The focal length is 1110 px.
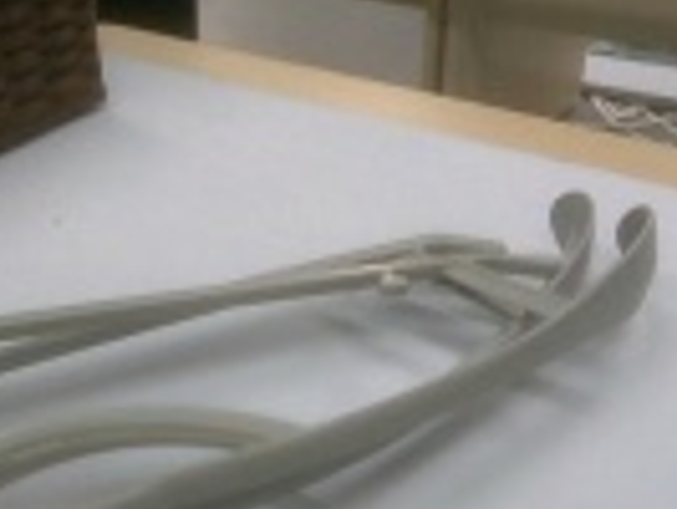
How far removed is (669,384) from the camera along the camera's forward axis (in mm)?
352

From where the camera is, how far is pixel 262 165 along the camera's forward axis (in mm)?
497

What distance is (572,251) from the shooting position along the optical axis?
396 mm

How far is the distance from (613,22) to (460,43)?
22.6cm

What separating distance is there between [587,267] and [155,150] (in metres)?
0.206

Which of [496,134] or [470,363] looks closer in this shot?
[470,363]

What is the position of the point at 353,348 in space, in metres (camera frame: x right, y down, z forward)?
(0.004, 0.031, 0.366)

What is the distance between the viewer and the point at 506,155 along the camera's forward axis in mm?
512

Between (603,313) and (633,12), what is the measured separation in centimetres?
133.4

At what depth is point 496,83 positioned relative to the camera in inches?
68.98

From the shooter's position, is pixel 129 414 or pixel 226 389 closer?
pixel 129 414

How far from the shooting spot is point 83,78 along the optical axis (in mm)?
548

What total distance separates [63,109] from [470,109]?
0.218 metres

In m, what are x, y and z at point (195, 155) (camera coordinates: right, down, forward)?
(-0.066, -0.045, 0.508)

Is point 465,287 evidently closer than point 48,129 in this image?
Yes

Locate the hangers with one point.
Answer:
(272, 435)

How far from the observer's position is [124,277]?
405mm

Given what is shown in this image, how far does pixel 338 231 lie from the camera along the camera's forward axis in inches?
17.37
